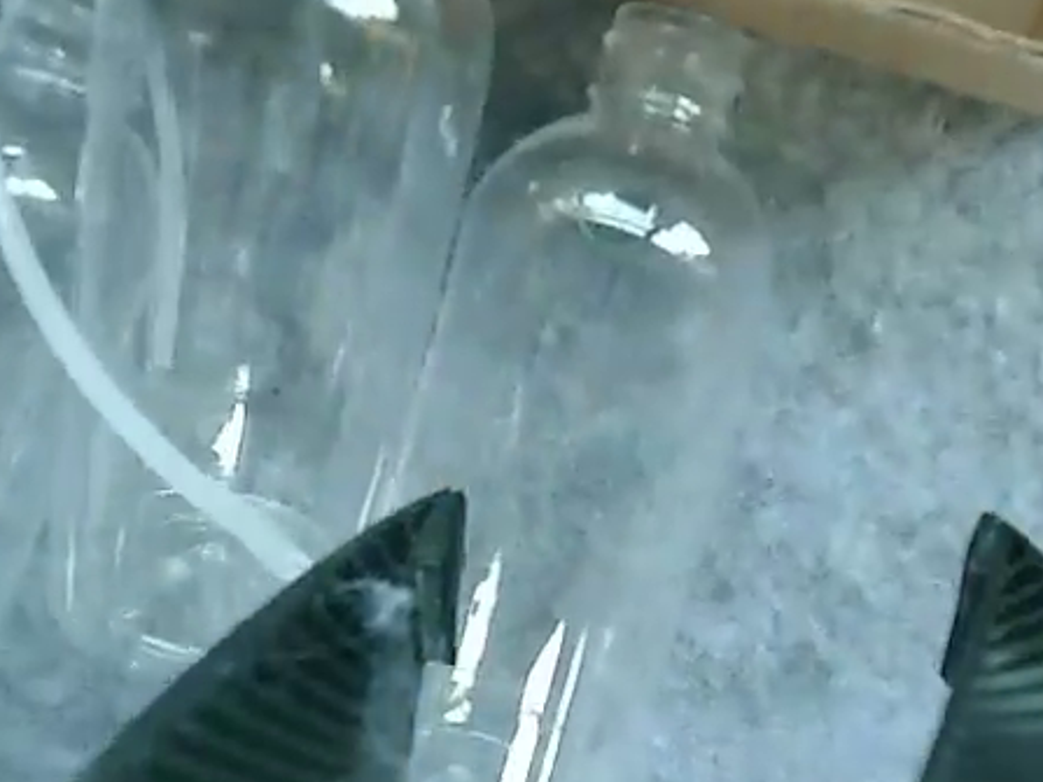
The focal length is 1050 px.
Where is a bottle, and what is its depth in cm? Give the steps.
Location: (582, 393)
Edges: (416, 414), (725, 497)
Size in pixels = sqrt((725 - 416)^2 + (497 - 414)^2) = 320 px
Real size ≈ 4.9 cm
Depth = focal length * real size / size in pixels = 1050 * 4.9 / 320 = 16.1 cm
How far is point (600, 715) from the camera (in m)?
0.16
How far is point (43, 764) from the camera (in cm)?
16.7
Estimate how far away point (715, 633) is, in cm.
16.1
